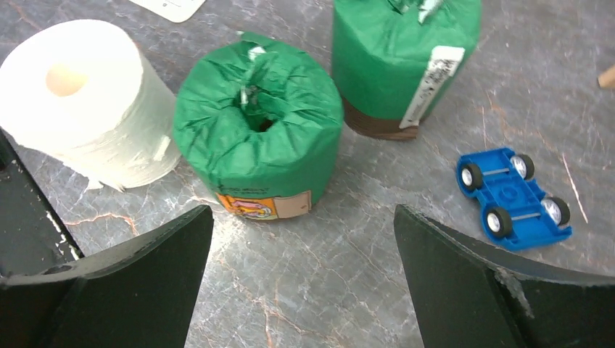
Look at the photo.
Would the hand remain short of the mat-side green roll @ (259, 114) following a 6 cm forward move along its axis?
yep
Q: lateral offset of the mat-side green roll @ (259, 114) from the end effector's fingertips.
3.2 cm to the left
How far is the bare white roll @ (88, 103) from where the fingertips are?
around 18.6 cm
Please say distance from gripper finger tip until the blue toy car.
around 21.4 cm
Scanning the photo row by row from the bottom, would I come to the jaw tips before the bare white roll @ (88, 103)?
yep
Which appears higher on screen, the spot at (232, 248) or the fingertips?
the fingertips
